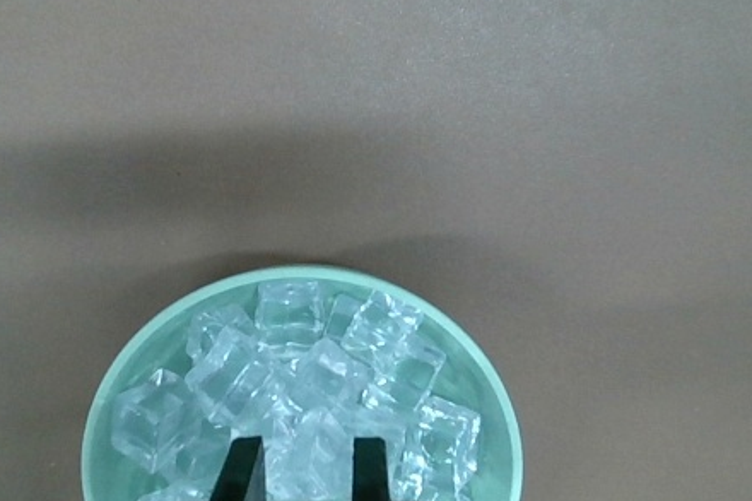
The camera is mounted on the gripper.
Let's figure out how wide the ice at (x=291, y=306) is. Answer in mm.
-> 21 mm
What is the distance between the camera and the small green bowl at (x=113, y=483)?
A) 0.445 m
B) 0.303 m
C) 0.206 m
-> C
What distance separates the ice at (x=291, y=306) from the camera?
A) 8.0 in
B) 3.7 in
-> A
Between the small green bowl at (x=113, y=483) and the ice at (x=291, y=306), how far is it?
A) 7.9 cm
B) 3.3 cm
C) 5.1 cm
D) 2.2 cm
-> A
